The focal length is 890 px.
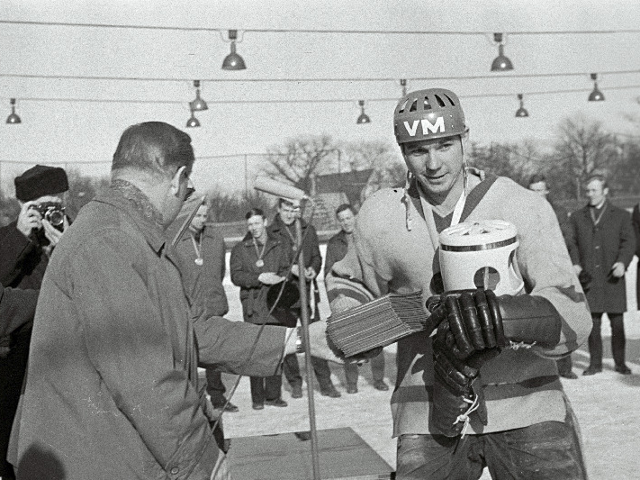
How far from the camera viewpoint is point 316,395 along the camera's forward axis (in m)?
9.58

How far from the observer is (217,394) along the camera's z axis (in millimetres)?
8685

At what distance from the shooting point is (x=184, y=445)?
2688 mm

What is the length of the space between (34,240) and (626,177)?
88.8 ft

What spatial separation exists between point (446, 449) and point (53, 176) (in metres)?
3.00

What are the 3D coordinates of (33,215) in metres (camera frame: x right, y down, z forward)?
(-1.61, -0.14, 5.02)

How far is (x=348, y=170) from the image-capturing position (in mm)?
22189

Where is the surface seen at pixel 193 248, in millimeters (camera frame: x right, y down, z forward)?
(-1251, 80, 8786)

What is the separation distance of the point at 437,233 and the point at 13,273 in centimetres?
259

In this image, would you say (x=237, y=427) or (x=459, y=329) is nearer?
(x=459, y=329)

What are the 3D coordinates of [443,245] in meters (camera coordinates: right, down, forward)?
(0.44, 0.02, 3.19)

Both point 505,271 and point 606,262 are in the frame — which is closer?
point 505,271

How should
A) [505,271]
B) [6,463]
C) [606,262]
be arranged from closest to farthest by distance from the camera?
[505,271]
[6,463]
[606,262]

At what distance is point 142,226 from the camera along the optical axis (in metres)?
2.77

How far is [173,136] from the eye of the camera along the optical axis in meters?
2.90

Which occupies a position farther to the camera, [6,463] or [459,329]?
[6,463]

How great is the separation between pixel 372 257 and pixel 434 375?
0.57 m

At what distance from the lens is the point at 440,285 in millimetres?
3419

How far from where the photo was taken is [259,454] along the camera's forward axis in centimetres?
560

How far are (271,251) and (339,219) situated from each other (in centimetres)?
100

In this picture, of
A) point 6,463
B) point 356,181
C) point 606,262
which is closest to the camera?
point 6,463

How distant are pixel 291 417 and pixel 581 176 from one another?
2237 centimetres

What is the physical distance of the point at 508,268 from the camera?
3172 mm
